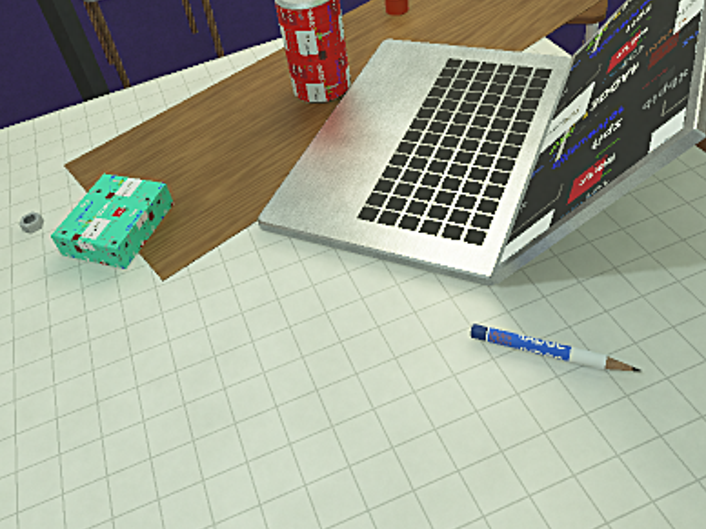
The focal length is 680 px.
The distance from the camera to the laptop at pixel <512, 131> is 653mm.
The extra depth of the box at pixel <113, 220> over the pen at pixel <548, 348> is 115mm.
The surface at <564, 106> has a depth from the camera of 633mm.
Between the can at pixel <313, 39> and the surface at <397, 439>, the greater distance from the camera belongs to the can at pixel <313, 39>.
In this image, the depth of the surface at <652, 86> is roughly 468mm.
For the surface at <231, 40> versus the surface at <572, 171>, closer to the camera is the surface at <572, 171>.
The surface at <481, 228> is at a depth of 574mm.
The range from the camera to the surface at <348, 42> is 824mm.
